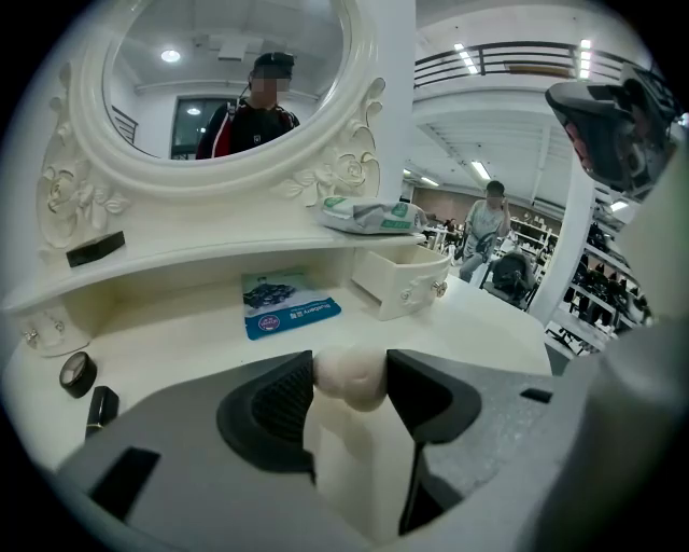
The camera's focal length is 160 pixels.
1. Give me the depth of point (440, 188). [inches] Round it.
It's roughly 168 in from the lens.
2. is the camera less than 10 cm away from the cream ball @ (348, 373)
Yes.
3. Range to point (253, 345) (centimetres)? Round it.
Looks like 14 cm.
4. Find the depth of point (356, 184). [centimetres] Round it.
I'd estimate 29 cm.
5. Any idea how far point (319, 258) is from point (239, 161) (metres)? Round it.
roughly 0.20 m
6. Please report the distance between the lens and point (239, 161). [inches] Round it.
I'd say 7 in.
